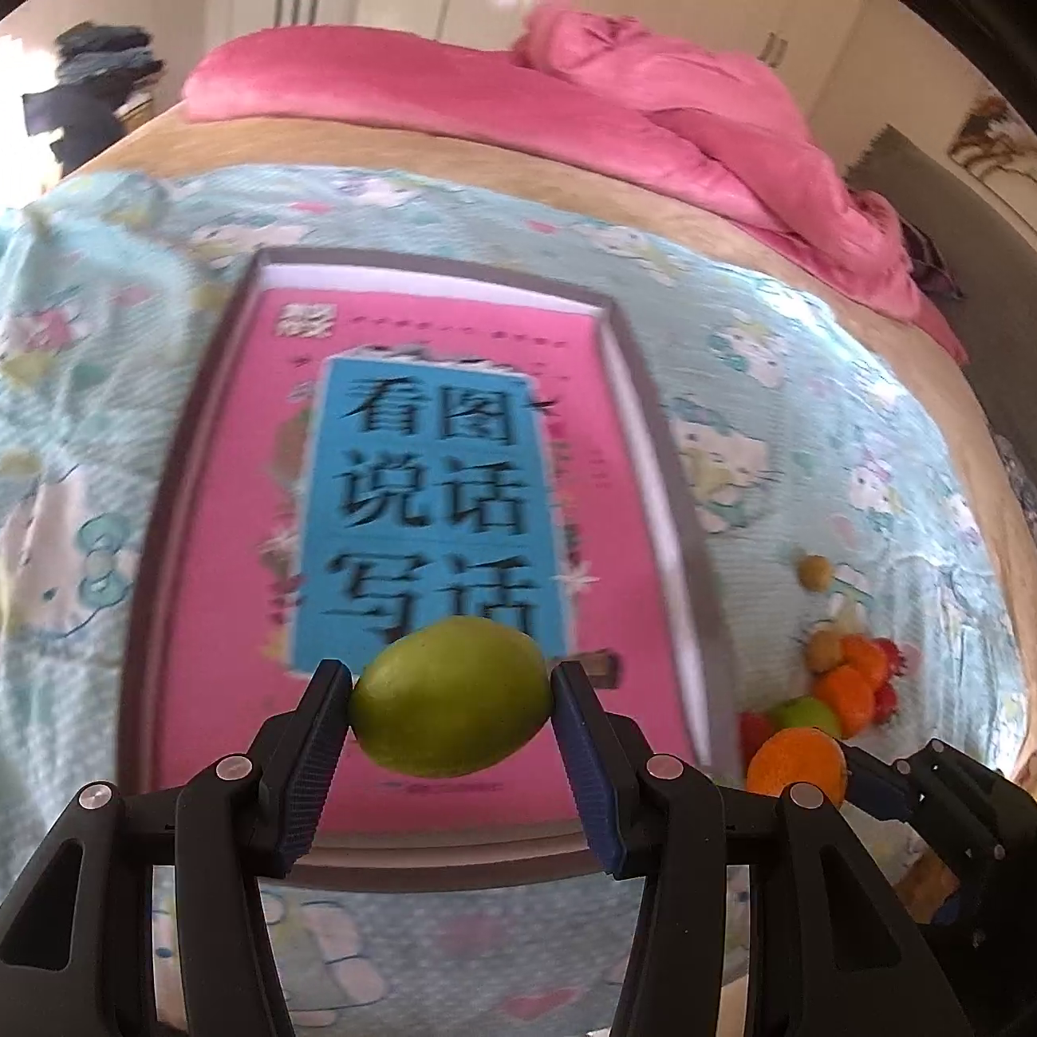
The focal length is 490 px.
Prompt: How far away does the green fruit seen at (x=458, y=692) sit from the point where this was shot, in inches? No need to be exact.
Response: ~4 in

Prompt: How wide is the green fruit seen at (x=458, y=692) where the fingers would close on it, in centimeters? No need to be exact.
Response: ~5 cm

